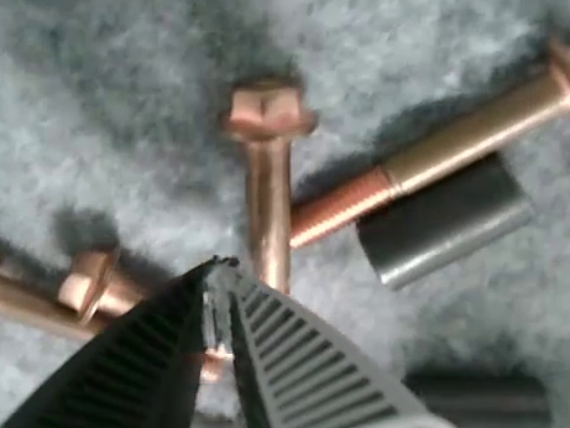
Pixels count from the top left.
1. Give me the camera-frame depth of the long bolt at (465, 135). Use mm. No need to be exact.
117 mm
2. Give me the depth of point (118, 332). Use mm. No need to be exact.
103 mm
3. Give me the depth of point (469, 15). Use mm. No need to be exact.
112 mm
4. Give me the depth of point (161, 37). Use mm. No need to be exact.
112 mm
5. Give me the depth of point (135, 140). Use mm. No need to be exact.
122 mm
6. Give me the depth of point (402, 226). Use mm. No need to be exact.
121 mm
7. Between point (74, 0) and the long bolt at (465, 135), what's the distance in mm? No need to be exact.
84 mm
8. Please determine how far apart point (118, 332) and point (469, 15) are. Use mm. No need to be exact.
91 mm
